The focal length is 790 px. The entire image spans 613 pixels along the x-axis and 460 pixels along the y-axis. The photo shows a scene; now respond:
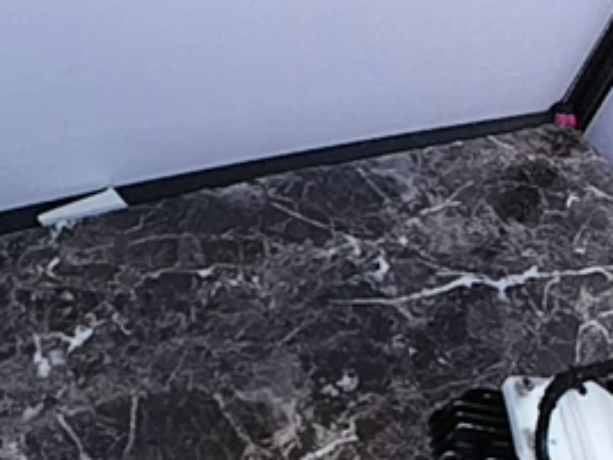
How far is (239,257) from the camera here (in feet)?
1.65

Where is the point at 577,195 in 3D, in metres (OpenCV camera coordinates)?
(0.254, -0.035, 0.708)

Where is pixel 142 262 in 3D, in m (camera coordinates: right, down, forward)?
(-0.100, 0.019, 0.472)

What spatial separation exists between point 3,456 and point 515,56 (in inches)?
23.02

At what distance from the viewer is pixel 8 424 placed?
0.36 meters

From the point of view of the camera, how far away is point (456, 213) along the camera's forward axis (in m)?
0.62

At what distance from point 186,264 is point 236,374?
0.276ft

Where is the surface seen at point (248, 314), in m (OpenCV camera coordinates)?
(-0.035, 0.051, 0.472)

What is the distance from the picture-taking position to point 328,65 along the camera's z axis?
0.58 metres

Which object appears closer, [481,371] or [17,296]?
[17,296]

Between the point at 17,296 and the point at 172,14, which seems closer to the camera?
the point at 17,296

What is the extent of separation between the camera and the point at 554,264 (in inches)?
24.35

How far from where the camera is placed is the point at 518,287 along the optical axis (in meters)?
0.58

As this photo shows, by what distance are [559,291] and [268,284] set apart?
24.5 centimetres

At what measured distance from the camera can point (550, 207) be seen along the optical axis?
677 mm

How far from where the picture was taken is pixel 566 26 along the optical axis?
2.456ft

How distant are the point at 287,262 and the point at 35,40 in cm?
21.3

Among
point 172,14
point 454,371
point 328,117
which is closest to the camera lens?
point 172,14

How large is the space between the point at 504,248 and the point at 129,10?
339 mm

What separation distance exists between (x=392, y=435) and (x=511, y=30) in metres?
0.41

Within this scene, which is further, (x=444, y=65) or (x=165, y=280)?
(x=444, y=65)

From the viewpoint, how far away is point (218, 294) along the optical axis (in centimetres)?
47.5

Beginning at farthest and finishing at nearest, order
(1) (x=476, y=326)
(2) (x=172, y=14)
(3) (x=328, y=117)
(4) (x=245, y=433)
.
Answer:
(3) (x=328, y=117)
(1) (x=476, y=326)
(2) (x=172, y=14)
(4) (x=245, y=433)
